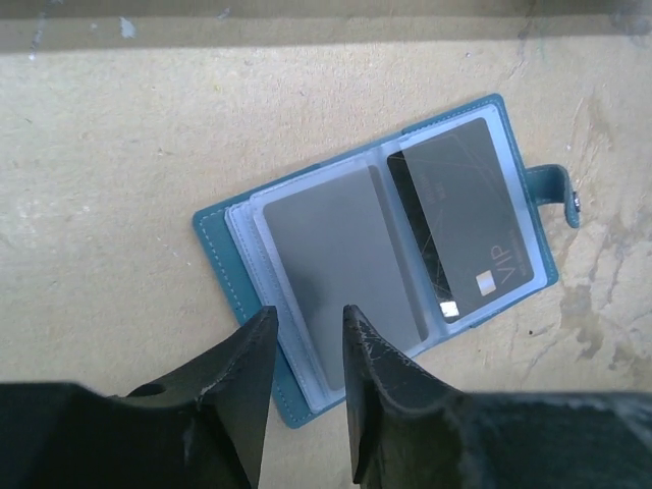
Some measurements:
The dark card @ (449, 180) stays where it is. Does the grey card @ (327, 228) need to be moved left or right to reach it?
Right

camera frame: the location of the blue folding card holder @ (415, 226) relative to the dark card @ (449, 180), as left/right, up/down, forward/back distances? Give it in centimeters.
Left 1.7cm, down 2.2cm and back 0.4cm

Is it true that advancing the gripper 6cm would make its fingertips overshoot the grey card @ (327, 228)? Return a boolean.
True

